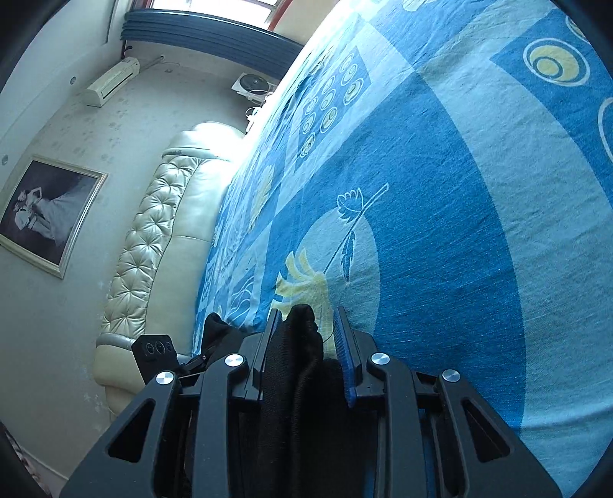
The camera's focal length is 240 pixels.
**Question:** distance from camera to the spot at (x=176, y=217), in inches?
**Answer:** About 46.0 in.

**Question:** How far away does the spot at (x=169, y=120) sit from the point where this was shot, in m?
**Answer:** It's roughly 1.589 m from the lens.

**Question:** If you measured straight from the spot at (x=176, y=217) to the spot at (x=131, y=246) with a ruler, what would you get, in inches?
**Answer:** About 12.6 in, straight-line.

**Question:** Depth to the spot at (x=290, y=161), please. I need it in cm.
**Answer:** It's roughly 28.8 cm from the lens.

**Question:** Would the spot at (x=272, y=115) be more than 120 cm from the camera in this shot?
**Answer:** no

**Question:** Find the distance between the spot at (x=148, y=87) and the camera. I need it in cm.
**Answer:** The camera is 157.6 cm from the spot at (x=148, y=87).

